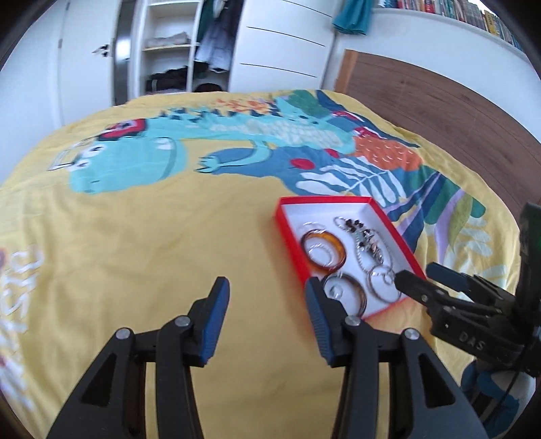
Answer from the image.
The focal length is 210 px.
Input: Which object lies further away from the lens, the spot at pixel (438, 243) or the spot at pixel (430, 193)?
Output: the spot at pixel (430, 193)
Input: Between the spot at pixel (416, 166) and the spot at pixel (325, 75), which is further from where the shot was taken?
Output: the spot at pixel (325, 75)
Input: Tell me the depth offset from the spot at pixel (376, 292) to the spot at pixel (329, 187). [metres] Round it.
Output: 0.15 m
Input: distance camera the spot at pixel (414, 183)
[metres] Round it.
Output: 0.47 m
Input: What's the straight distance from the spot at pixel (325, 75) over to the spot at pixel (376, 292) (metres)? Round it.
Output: 1.75 m
